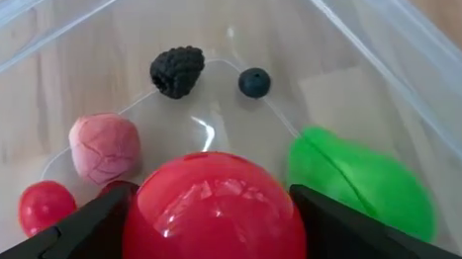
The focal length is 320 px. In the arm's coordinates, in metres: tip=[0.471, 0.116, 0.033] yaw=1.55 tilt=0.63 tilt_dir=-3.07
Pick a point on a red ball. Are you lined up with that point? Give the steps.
Red ball: at (213, 237)
Spot straight below the gripper: (216, 202)
Offset right in the picture ≈ -0.002 m
Offset up in the picture ≈ -0.011 m
Picture right, in the arm's axes = (cos(yaw), sin(yaw)) = (cos(1.55), sin(1.55)) = (0.021, 1.000)
Picture up, in the arm's axes = (-sin(yaw), cos(yaw)) = (-1.000, 0.021)
Move = offset right · picture right + offset up · picture up = -0.002 · (0.021, 1.000) + (-0.011) · (-1.000, 0.021) = (0.011, -0.002) m
Goal = tip + move = (0.471, 0.116) + (0.011, -0.002) = (0.482, 0.114) m
Distance to move = √(0.011² + (-0.002)²) = 0.011 m
Lined up (within 0.02 m)? 0.011 < 0.02, so yes
